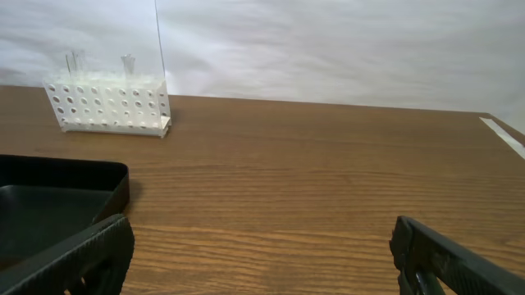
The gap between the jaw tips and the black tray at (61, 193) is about thirty-five centimetres.
